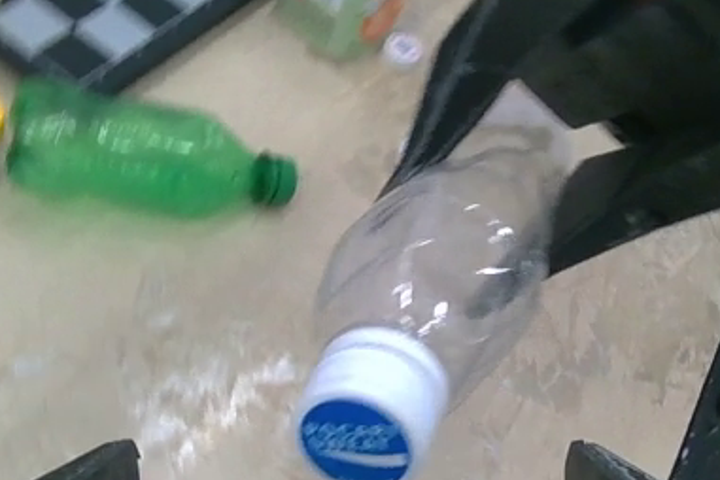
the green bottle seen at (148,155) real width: 5.7 cm.
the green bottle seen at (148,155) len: 15.9 cm.
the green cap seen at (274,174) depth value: 45.0 cm.
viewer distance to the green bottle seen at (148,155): 40.7 cm.
